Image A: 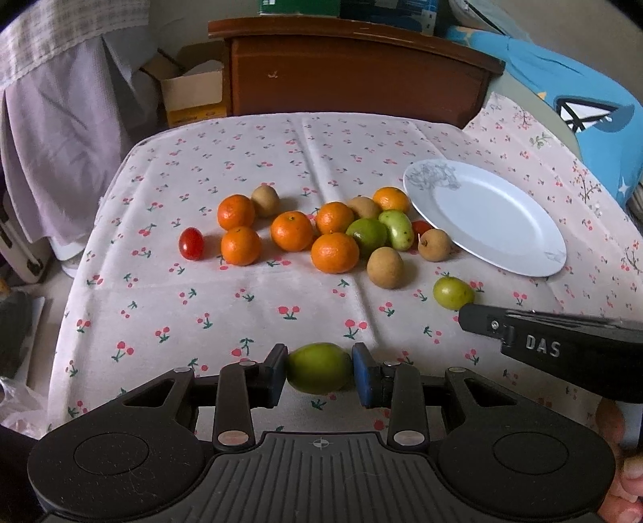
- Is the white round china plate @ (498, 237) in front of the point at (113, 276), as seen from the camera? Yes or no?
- no
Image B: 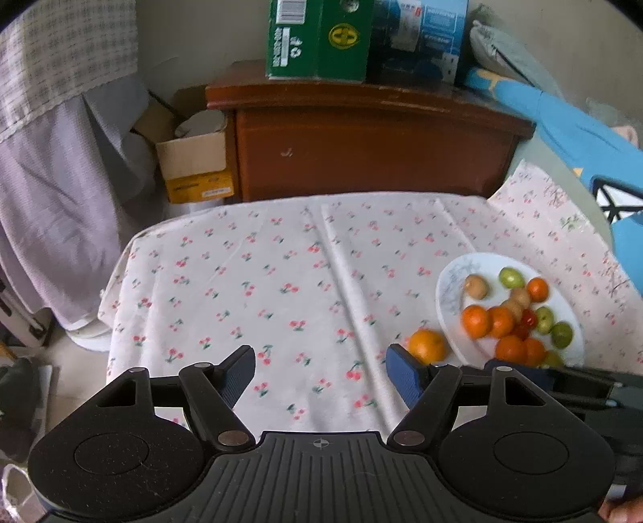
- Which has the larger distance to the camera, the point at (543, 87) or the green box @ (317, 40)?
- The farther one is the point at (543, 87).
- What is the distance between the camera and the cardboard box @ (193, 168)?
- 18.4in, roughly.
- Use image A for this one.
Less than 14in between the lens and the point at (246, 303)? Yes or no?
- yes
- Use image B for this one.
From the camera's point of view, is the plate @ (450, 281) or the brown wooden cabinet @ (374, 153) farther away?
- Farther: the brown wooden cabinet
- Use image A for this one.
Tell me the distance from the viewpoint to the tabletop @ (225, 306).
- It's 7.7in away.
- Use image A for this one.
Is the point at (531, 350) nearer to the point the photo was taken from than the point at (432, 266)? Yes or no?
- yes
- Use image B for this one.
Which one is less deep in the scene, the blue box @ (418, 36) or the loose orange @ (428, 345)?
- The loose orange is closest.
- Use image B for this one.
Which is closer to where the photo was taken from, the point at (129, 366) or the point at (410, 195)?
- The point at (129, 366) is nearer the lens.
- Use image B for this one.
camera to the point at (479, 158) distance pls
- Close to 16.2in.
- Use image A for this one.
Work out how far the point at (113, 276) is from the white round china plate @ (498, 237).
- approx 14.0in
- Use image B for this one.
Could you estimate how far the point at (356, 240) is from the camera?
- About 14.1in from the camera.
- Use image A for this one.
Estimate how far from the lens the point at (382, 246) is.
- The depth is 9.1in.
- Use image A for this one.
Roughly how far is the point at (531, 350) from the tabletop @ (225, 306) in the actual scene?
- My estimate is 7.1in.
